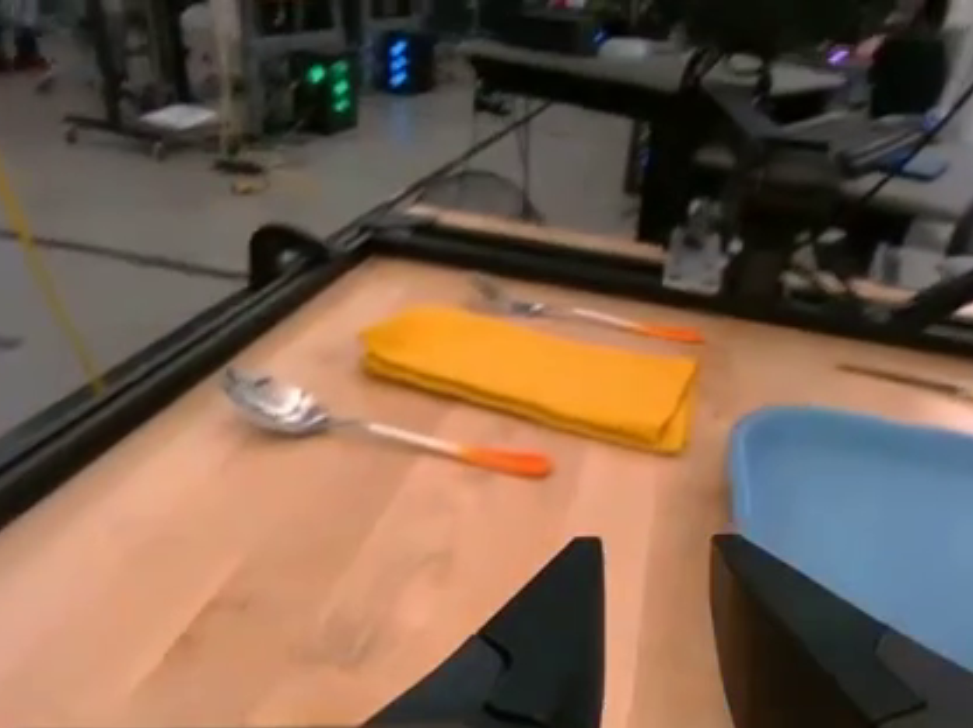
Suppose a robot drags the spoon located at x=281, y=409 a little to the left. Relative to the image, is that away from the centre or toward the centre? Answer: away from the centre
If the next step is backing off from the spoon located at x=281, y=409, which way, left or right in the camera image, should the gripper head? Answer: right
